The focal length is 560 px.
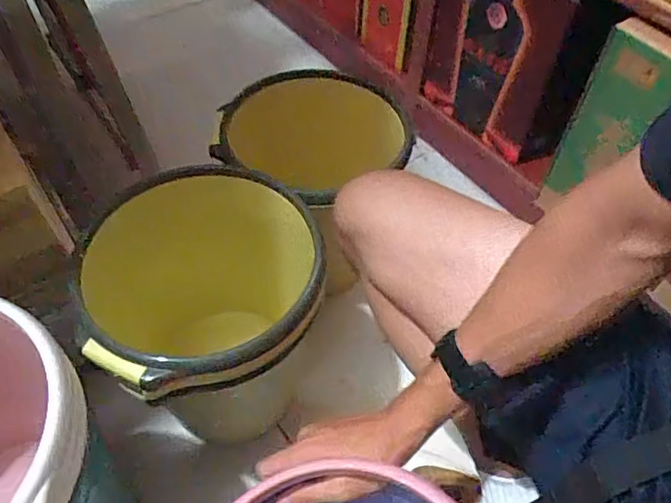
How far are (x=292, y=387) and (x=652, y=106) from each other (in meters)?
0.621

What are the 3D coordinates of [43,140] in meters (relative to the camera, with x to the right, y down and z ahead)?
(-0.474, -0.181, 0.901)

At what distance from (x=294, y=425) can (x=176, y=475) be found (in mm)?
172

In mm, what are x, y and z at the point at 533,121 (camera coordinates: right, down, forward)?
(337, -221, 952)

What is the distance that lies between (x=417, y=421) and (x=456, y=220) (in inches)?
7.82

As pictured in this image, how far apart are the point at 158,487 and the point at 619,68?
2.634 ft

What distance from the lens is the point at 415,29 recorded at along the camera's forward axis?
1009 millimetres

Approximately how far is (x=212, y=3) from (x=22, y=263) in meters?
0.962

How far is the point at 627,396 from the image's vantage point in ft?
1.437

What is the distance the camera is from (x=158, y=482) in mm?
732

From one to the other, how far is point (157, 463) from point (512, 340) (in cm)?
53.3

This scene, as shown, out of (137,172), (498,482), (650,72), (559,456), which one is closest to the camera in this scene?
(559,456)

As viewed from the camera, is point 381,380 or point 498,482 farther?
point 381,380

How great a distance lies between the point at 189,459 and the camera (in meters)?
0.753

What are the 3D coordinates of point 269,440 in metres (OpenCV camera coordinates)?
(-0.095, 0.272, 0.801)

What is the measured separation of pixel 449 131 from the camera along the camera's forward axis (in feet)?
3.493

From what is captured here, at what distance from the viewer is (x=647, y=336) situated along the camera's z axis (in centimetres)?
42.1

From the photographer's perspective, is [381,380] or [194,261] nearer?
[194,261]

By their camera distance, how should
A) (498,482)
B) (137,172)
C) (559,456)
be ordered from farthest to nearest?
1. (137,172)
2. (498,482)
3. (559,456)

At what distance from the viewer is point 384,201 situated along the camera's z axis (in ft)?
1.877

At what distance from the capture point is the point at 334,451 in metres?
0.474

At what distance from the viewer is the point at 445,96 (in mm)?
1039

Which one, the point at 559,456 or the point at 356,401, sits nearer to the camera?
the point at 559,456
